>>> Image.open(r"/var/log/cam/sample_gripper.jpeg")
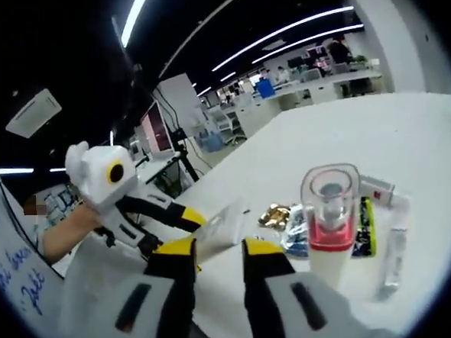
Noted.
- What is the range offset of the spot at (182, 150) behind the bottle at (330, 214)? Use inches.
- approximately 27.6 in
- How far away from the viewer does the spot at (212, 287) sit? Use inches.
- approximately 8.3 in
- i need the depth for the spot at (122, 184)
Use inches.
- approximately 6.4 in
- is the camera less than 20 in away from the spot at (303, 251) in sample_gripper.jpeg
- yes
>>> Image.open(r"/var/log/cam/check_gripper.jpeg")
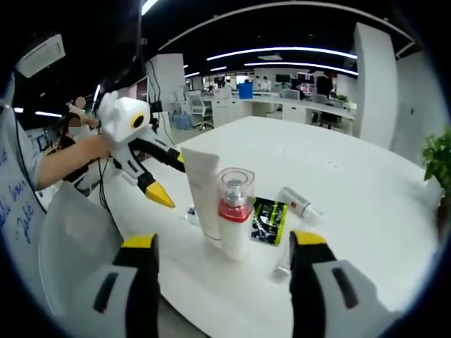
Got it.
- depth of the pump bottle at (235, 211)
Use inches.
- approximately 6.3 in
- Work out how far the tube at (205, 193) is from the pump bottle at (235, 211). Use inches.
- approximately 1.8 in
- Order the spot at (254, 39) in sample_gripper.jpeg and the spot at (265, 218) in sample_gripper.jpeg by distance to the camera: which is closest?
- the spot at (265, 218) in sample_gripper.jpeg
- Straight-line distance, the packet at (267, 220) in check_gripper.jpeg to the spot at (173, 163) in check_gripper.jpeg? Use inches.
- approximately 8.6 in
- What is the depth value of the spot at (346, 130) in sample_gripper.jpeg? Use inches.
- approximately 16.9 in
